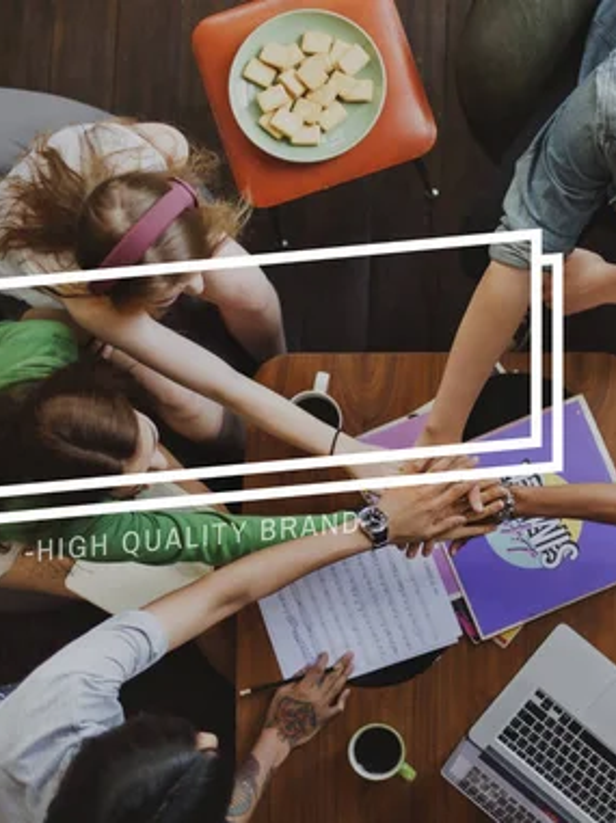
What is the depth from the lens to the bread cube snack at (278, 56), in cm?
168.5
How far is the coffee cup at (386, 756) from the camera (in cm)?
146.2
